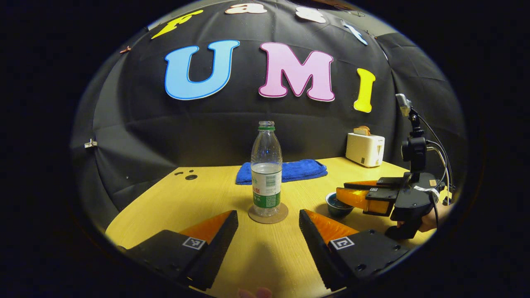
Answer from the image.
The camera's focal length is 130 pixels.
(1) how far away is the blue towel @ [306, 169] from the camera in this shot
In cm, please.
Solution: 46.7 cm
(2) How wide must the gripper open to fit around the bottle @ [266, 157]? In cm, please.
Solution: 5.2 cm
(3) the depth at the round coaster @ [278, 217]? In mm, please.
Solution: 244 mm
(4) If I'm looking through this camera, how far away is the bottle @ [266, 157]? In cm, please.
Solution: 21.5 cm
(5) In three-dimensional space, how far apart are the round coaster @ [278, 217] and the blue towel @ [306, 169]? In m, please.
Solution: 0.269 m
